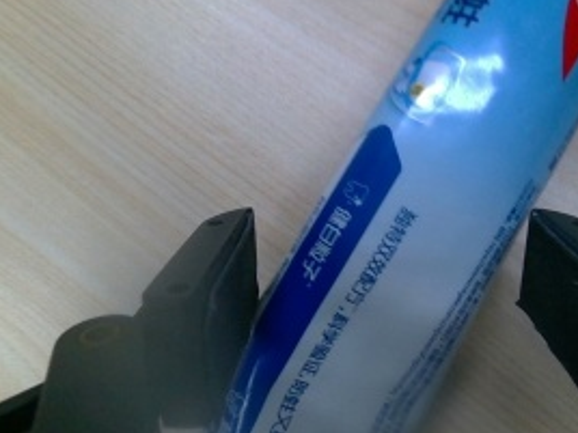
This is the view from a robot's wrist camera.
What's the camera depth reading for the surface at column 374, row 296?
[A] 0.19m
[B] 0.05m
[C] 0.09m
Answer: C
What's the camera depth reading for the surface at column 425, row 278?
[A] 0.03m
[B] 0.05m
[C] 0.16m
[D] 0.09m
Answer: D
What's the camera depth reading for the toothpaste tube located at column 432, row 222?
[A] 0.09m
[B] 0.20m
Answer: A
